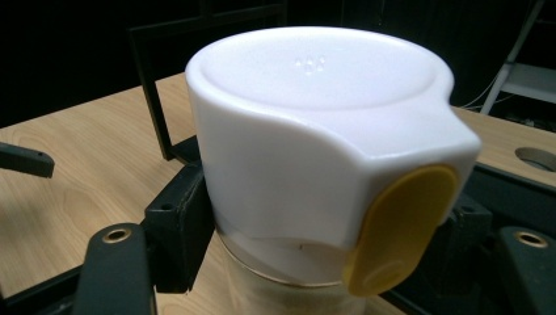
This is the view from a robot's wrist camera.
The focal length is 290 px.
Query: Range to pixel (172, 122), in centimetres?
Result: Close to 35 cm.
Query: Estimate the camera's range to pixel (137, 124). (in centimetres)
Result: Roughly 35 cm.
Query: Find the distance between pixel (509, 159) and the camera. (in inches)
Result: The depth is 11 in.
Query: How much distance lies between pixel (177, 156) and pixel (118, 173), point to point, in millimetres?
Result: I'd say 54 mm.
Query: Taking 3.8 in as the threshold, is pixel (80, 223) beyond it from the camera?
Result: yes
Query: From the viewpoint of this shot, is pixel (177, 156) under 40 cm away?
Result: yes
